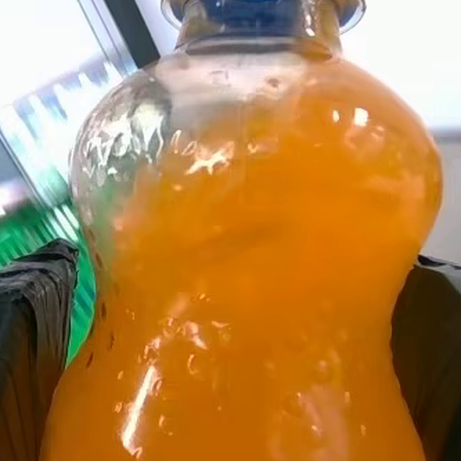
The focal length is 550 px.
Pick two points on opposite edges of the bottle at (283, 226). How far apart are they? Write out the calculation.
Actual size ~ 5.0 cm
Endpoints: (81, 222), (429, 230)
Size in pixels = sqrt((429 - 81)**2 + (230 - 222)**2) = 348 px
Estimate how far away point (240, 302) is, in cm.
7.1
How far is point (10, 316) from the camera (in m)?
0.068
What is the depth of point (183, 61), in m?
0.076
